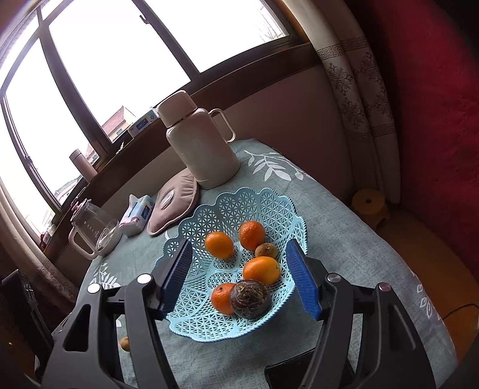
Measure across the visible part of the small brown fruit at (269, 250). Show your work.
True size ~ 2.8 cm
Endpoints: (255, 249), (278, 251)
Size in the image = sqrt((278 - 255)**2 + (251 - 249)**2) = 23 px
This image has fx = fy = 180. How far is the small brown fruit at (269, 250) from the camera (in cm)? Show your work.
Distance from the camera = focal length * true size / size in the image = 180 * 2.8 / 23 = 21.9 cm
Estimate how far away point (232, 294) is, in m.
0.166
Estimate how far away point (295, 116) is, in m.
0.699
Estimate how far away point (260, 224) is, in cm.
26.5
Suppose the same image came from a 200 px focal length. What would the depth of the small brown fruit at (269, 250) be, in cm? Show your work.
Distance from the camera = focal length * true size / size in the image = 200 * 2.8 / 23 = 24.3 cm
